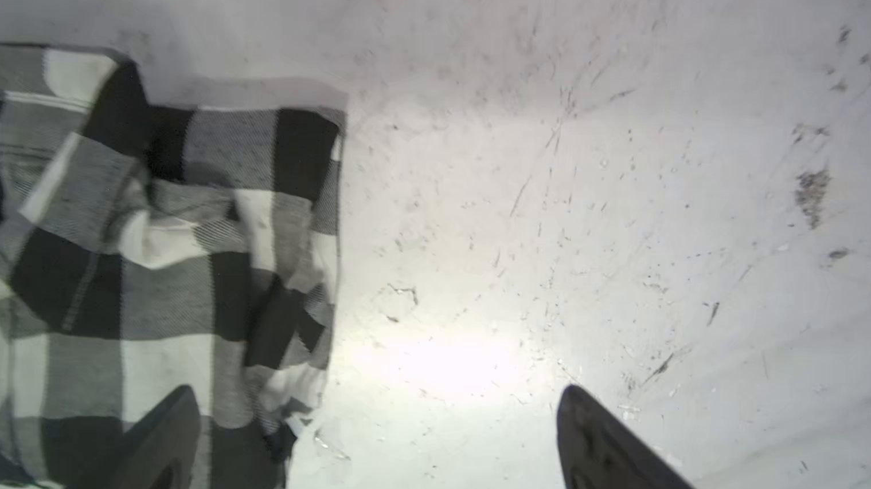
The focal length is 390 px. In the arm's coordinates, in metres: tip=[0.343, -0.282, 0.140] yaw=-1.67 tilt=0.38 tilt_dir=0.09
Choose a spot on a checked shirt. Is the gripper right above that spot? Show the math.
Checked shirt: at (78, 268)
Going straight down, the gripper lands at: (396, 267)
Gap right in the picture ~ -0.133 m
Gap up in the picture ~ 0.014 m
Picture right, in the arm's axes = (cos(yaw), sin(yaw)) = (cos(-1.67), sin(-1.67)) = (-0.099, -0.995)
Picture up, in the arm's axes = (-sin(yaw), cos(yaw)) = (0.995, -0.099)
Move = gap right * picture right + gap up * picture up = -0.133 * (-0.099, -0.995) + 0.014 * (0.995, -0.099) = (0.027, 0.131) m
Goal = tip + move = (0.343, -0.282) + (0.027, 0.131) = (0.370, -0.151) m
Distance to move = sqrt(0.027**2 + 0.131**2) = 0.134 m
Lined up (within 0.02 m)? 0.134 >= 0.02, so no
